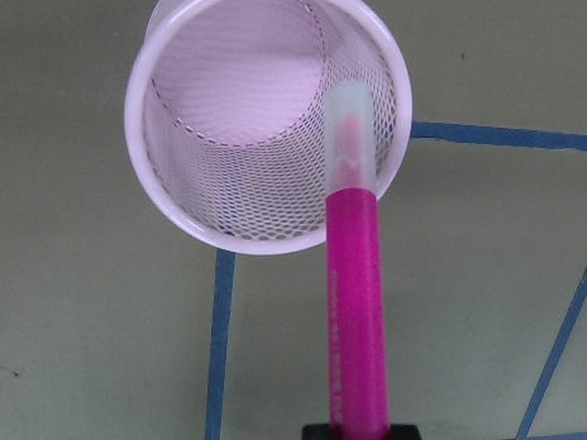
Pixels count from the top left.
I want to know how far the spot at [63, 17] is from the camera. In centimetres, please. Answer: 24.8
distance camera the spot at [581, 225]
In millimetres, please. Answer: 357
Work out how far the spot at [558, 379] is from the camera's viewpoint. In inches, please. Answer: 16.6
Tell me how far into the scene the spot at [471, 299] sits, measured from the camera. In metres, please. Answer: 0.367
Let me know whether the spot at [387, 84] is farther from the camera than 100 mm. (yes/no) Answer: yes
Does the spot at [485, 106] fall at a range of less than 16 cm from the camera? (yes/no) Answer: no
